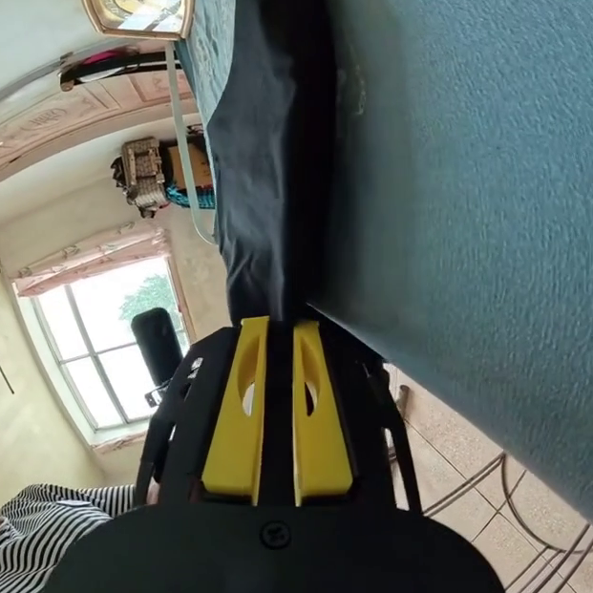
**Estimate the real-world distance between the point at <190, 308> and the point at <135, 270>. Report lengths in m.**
Around 0.872 m

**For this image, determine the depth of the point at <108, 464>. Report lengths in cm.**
Around 324.6 cm

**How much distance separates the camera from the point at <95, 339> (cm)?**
Around 307.6 cm

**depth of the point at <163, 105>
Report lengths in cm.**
Around 158.1 cm

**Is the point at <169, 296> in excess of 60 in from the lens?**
Yep

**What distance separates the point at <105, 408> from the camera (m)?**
Around 3.383 m

